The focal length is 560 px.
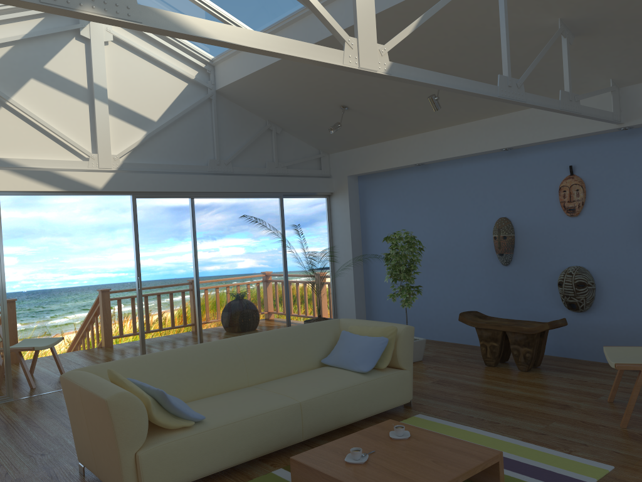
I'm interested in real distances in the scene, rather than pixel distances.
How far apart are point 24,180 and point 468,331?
16.6ft

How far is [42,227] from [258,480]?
1012cm

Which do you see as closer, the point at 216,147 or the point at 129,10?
the point at 129,10

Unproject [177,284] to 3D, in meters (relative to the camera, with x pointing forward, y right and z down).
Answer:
(6.44, -1.67, 0.50)

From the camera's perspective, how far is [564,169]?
5.59 meters

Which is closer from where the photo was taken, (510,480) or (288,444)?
(510,480)

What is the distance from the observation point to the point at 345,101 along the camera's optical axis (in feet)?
20.8

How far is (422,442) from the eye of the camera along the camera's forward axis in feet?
10.2

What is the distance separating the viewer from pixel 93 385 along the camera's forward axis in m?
3.08

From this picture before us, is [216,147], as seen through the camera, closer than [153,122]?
No

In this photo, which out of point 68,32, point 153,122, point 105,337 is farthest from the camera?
point 105,337

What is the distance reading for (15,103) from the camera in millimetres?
5388

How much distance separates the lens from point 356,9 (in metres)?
2.86

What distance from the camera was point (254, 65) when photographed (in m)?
6.16

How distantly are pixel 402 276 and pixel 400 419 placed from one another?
1.90 m

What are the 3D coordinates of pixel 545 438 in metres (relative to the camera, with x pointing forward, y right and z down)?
(3.60, 1.46, 1.28)

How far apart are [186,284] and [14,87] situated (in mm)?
2688

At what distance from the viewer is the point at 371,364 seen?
162 inches

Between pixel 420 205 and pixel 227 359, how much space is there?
12.4ft

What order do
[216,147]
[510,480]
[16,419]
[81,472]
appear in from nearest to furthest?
[510,480] → [81,472] → [16,419] → [216,147]

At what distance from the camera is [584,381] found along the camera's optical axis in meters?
4.80

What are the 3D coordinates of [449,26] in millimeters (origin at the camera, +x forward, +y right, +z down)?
(4674, 1078, -1805)

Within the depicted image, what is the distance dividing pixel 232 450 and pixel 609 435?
2400 millimetres
